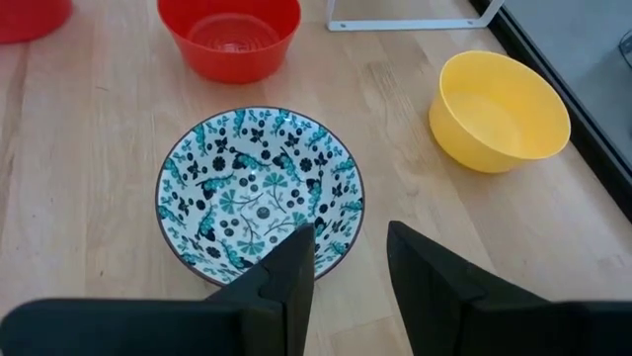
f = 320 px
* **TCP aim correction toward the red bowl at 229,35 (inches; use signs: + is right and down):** (-3.9, -3.1)
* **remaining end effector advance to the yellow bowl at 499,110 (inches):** 9.2
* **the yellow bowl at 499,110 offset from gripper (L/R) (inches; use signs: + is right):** 6.8
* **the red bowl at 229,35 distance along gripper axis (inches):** 10.0
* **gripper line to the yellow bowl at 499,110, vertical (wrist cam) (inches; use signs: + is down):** -0.4
